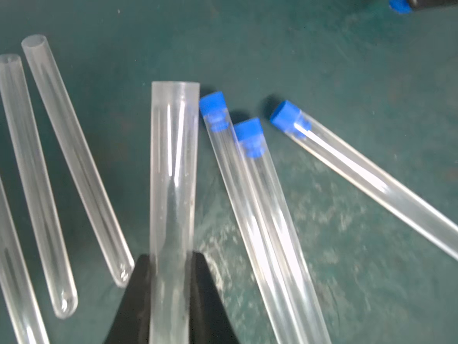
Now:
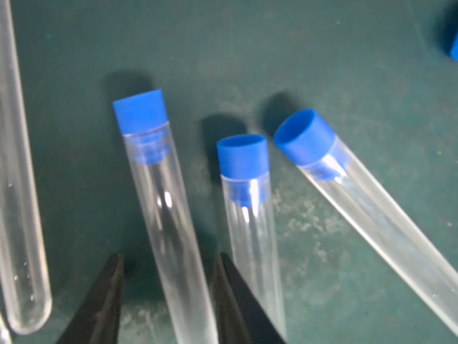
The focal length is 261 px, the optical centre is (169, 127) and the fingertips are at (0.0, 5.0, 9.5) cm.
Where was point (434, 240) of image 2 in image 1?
[388, 168]
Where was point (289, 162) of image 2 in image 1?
[279, 130]
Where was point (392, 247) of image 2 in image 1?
[358, 177]
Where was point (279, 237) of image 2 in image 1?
[284, 177]
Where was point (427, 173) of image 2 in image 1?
[370, 126]
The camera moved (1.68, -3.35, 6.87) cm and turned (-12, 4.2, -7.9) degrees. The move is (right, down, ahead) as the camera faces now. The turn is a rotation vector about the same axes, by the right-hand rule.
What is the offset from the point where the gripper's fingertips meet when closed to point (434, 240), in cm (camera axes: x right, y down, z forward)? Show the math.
Same point in image 1: (388, 168)
Lens distortion: small
Corrected for the turn = (388, 168) rotated by (12, -4.2, 7.9) degrees = (350, 139)
Disparity in y = 139 - 240 = -101 px
Pixels from centre = 139 - 127 = 12 px
Depth = (focal length · move down - pixels from centre · move ahead) / disparity = (261 · (-3.35) - 12 · 6.87) / (-101) = (-874.35 - 82.44) / (-101) = -956.79 / (-101) = 9.5 cm
Right of the camera ≈ 9.7 cm
Down from the camera ≈ 3.8 cm
Offset = (right, down, depth) - fingertips = (9.7, 3.8, 9.5) - (0.0, 5.0, 9.5) = (9.7, -1.2, 0.0) cm
Would the fingertips close on that exact spot? no
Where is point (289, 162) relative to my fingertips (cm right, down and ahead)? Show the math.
Same point in image 1: (279, 130)
Lens distortion: small
Corrected for the turn = (279, 130) rotated by (12, -4.2, 7.9) degrees = (261, 89)
Disparity in y = 89 - 162 = -73 px
Pixels from centre = 89 - 127 = -38 px
Depth = (focal length · move down - pixels from centre · move ahead) / disparity = (261 · (-3.35) - (-38) · 6.87) / (-73) = (-874.35 - (-261.06)) / (-73) = -613.29 / (-73) = 8.4 cm
Right of the camera = (x - centre x) · depth / focal length = (289 - 169) · 8.4 / 261 = 3.9 cm
Down from the camera = (y - centre y) · depth / focal length = (162 - 127) · 8.4 / 261 = 1.1 cm
Offset = (right, down, depth) - fingertips = (3.9, 1.1, 8.4) - (0.0, 5.0, 9.5) = (3.9, -3.9, -1.1) cm
Would the fingertips close on that exact spot? no
